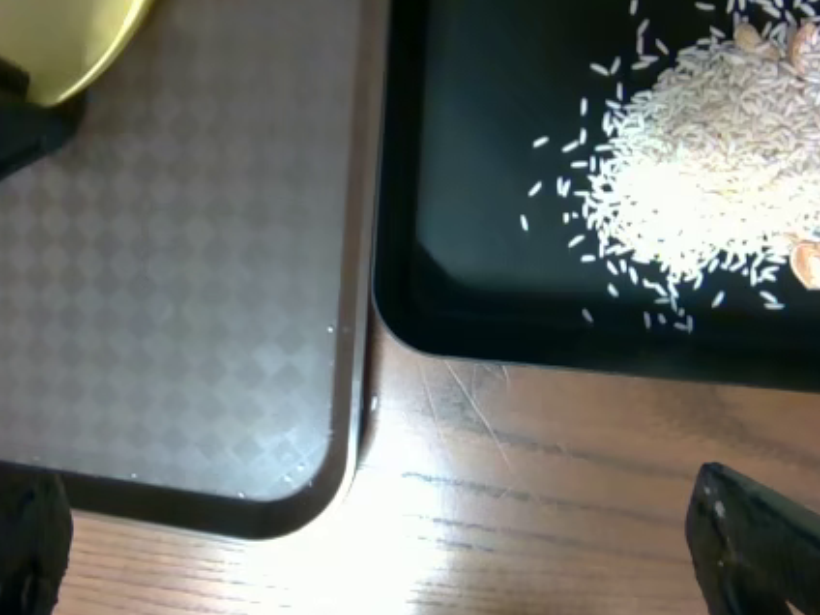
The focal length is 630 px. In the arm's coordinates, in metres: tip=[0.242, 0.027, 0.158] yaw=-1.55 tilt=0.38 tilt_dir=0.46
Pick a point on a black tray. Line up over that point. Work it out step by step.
Black tray: pixel (511, 16)
Where the gripper would land: (429, 358)
Error right in the picture ≈ 0.028 m
Error up in the picture ≈ 0.129 m
Picture right, in the arm's axes = (cos(yaw), sin(yaw)) = (cos(-1.55), sin(-1.55)) = (0.021, -1.000)
Picture up, in the arm's axes = (-sin(yaw), cos(yaw)) = (1.000, 0.021)
Move = error right * picture right + error up * picture up = 0.028 * (0.021, -1.000) + 0.129 * (1.000, 0.021) = (0.130, -0.025) m
Target = tip + move = (0.242, 0.027) + (0.130, -0.025) = (0.372, 0.002) m
Distance to move = sqrt(0.130^2 + (-0.025)^2) = 0.132 m
Lined up to begin with (within 0.02 m)? 0.132 >= 0.02, so no
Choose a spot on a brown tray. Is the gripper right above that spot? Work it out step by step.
Brown tray: pixel (111, 341)
Where the gripper would land: (429, 358)
Error right in the picture ≈ -0.149 m
Error up in the picture ≈ -0.005 m, ignoring height (the point only appears above the landing spot because of the viewpoint)
Picture right, in the arm's axes = (cos(yaw), sin(yaw)) = (cos(-1.55), sin(-1.55)) = (0.021, -1.000)
Picture up, in the arm's axes = (-sin(yaw), cos(yaw)) = (1.000, 0.021)
Move = error right * picture right + error up * picture up = -0.149 * (0.021, -1.000) + (-0.005) * (1.000, 0.021) = (-0.008, 0.149) m
Target = tip + move = (0.242, 0.027) + (-0.008, 0.149) = (0.234, 0.176) m
Distance to move = sqrt((-0.008)^2 + 0.149^2) = 0.149 m
Lined up (within 0.02 m)? 0.149 >= 0.02, so no
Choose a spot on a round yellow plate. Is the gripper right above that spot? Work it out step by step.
Round yellow plate: pixel (64, 14)
Where the gripper would land: (429, 358)
Error right in the picture ≈ -0.162 m
Error up in the picture ≈ 0.139 m
Picture right, in the arm's axes = (cos(yaw), sin(yaw)) = (cos(-1.55), sin(-1.55)) = (0.021, -1.000)
Picture up, in the arm's axes = (-sin(yaw), cos(yaw)) = (1.000, 0.021)
Move = error right * picture right + error up * picture up = -0.162 * (0.021, -1.000) + 0.139 * (1.000, 0.021) = (0.136, 0.165) m
Target = tip + move = (0.242, 0.027) + (0.136, 0.165) = (0.378, 0.192) m
Distance to move = sqrt(0.136^2 + 0.165^2) = 0.214 m
Lined up (within 0.02 m)? 0.214 >= 0.02, so no
